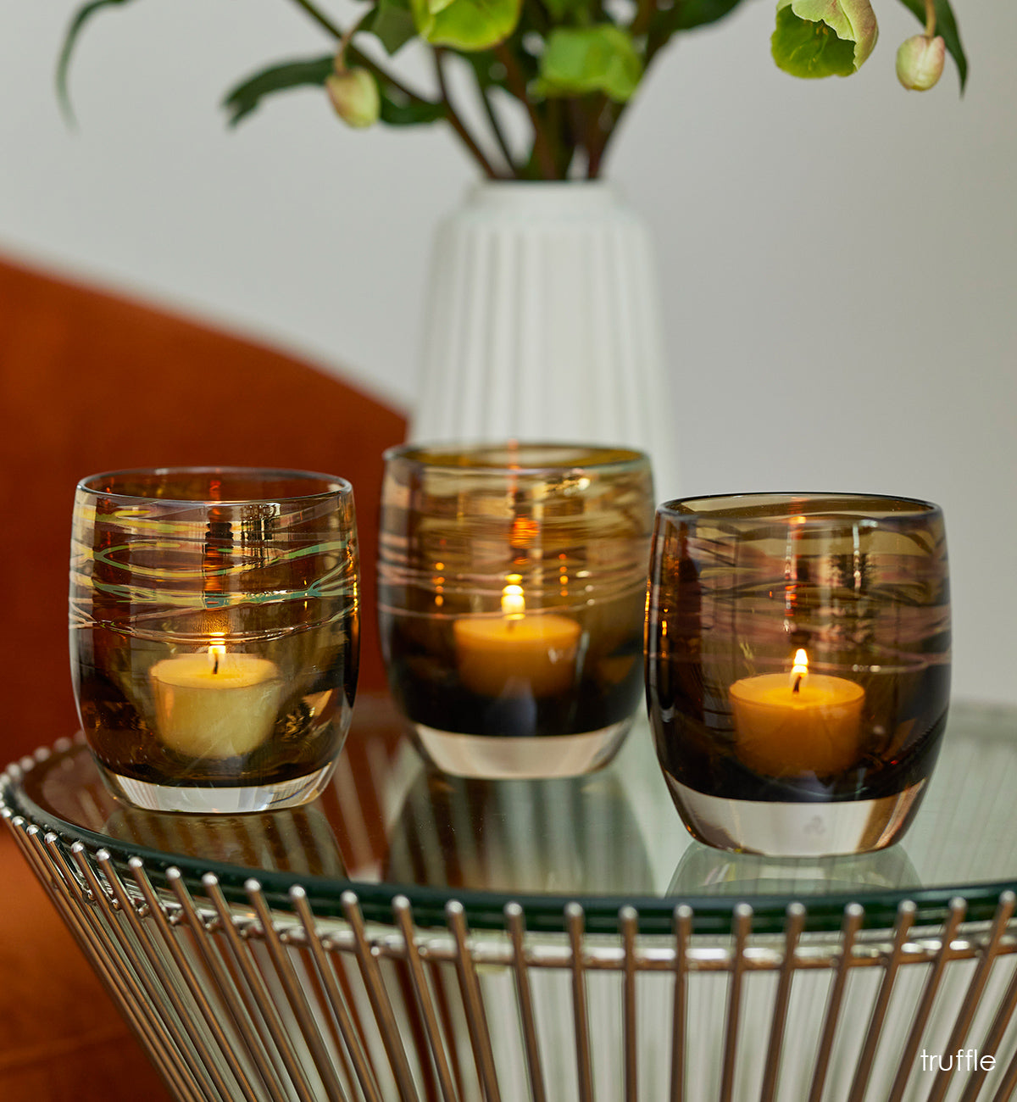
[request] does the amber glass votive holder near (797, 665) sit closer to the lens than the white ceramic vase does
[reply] Yes.
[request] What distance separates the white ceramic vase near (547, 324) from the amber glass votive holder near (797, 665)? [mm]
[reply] 332 millimeters.
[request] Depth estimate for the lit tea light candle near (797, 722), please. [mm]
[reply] 581 millimeters.
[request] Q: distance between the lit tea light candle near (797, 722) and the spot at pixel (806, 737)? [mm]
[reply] 5 millimeters.
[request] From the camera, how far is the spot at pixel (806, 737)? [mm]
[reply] 582 millimeters.
